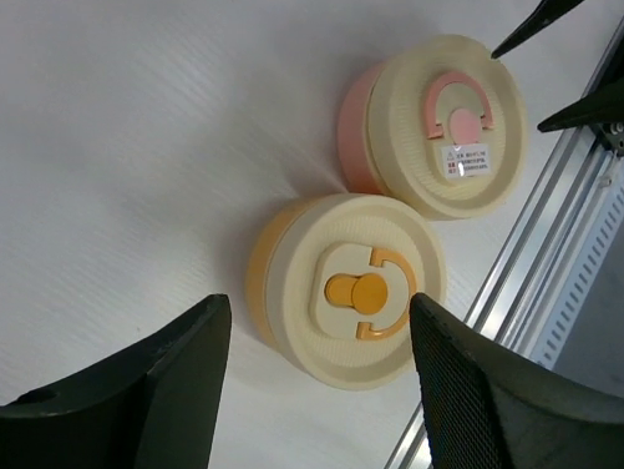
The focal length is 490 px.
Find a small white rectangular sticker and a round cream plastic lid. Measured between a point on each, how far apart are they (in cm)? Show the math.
Small white rectangular sticker: pixel (465, 161), depth ≈ 30.5 cm
Round cream plastic lid: pixel (449, 121), depth ≈ 30.0 cm
Offset in the image plane ≈ 2.6 cm
Depth offset = 30.5 − 30.0 = 0.5 cm
Distance = √(offset in the image plane² + depth offset²) = √(2.6² + 0.5²) = 2.6 cm
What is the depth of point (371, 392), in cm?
37.0
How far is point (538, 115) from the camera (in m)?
0.44
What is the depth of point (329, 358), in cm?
28.3
